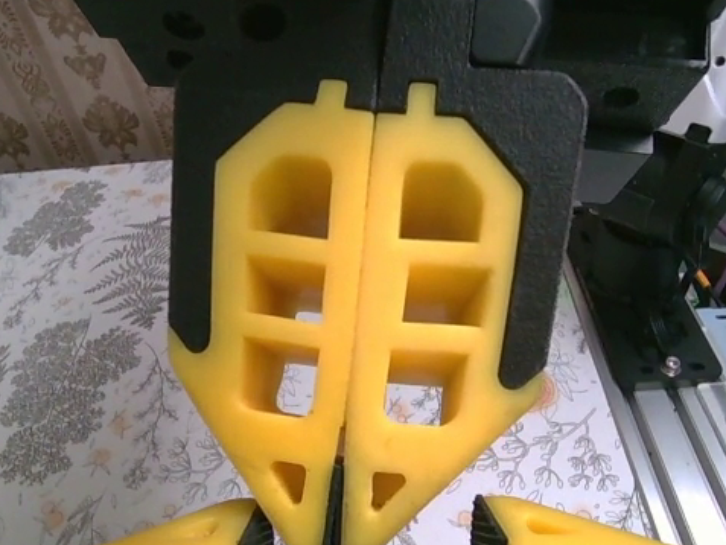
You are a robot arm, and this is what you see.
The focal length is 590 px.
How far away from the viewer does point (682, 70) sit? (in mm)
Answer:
99
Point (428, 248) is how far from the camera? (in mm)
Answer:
76
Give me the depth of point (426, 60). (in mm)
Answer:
75
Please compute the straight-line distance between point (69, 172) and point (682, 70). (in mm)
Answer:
715
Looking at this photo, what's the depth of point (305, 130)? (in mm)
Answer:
77
